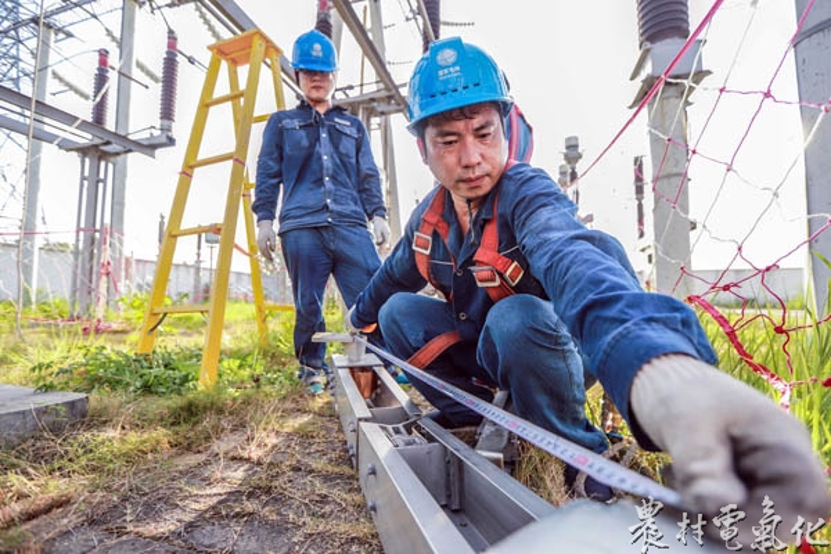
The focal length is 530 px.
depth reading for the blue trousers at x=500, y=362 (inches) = 44
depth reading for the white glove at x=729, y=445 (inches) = 19
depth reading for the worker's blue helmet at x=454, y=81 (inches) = 43
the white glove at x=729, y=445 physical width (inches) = 5
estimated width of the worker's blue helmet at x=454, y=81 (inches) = 8
